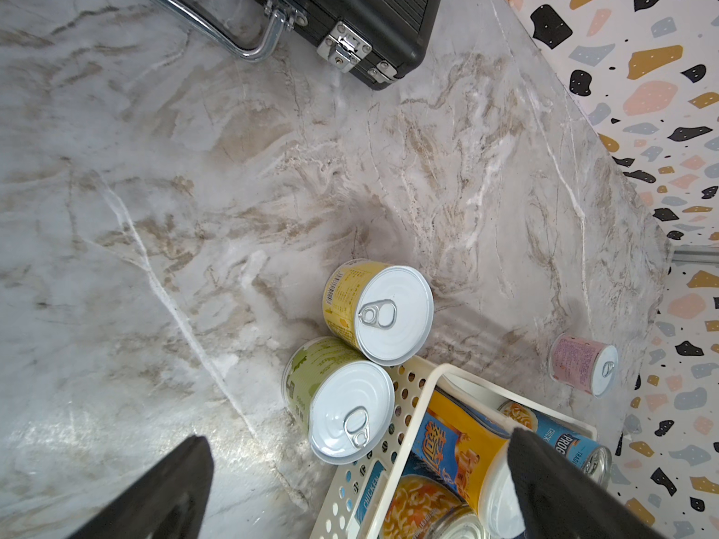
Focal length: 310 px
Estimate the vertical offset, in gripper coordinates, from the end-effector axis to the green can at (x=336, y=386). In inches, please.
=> down by 3.2
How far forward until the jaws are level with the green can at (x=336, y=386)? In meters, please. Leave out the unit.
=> 0.103
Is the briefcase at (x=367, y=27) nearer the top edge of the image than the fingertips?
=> yes
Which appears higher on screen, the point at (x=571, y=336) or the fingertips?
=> the point at (x=571, y=336)
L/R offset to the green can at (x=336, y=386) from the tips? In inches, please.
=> left by 0.7
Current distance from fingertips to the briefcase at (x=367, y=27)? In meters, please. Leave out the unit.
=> 0.231
